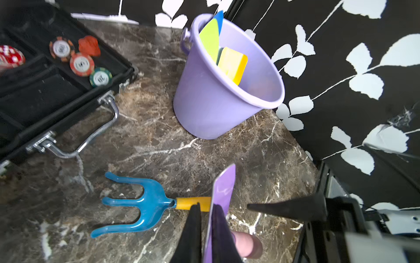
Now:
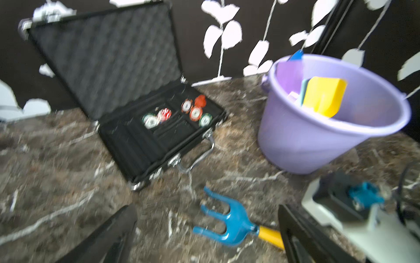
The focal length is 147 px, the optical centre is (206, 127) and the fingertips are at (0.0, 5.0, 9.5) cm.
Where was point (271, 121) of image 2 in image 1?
[190, 85]
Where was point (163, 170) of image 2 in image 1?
[17, 163]
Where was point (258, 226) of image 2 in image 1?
[175, 199]
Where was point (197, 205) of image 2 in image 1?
[96, 199]
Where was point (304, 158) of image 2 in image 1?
[216, 126]
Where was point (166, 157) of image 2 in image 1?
[20, 140]
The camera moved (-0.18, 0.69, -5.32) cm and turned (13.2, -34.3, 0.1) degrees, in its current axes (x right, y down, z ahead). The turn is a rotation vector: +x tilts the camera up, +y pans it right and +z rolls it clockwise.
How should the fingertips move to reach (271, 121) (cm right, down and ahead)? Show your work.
Same point in image 1: (190, 85)
Lens distortion: small
Without the rotation = (190, 85) rotated by (-13.2, 34.3, -0.1) degrees = (284, 118)
Disparity in x = 284 − 271 = 13 px
Pixels from centre = 284 − 206 = 78 px
Depth = (focal length × move right − pixels from centre × move ahead) / disparity = (147 × (-0.18) − 78 × (-5.32)) / 13 = (-26.46 − (-414.96)) / 13 = 388.5 / 13 = 29.9 cm
Right of the camera = (x − centre x) × depth / focal length = (271 − 206) × 29.9 / 147 = 13.2 cm
Down from the camera = (y − centre y) × depth / focal length = (121 − 127) × 29.9 / 147 = -1.2 cm
Offset = (right, down, depth) − fingertips = (13.2, -1.2, 29.9) − (0.0, 5.0, 9.5) = (13.2, -6.2, 20.4) cm
Between the fingers? no
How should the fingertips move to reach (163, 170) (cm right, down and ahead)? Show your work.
Same point in image 1: (17, 163)
Lens distortion: small, but non-square pixels can throw off triangulation
Depth ≈ 31.8 cm
Right of the camera ≈ -9.2 cm
Down from the camera ≈ 8.7 cm
Offset = (right, down, depth) − fingertips = (-9.2, 8.7, 31.8) − (0.0, 5.0, 9.5) = (-9.2, 3.7, 22.3) cm
Between the fingers? no
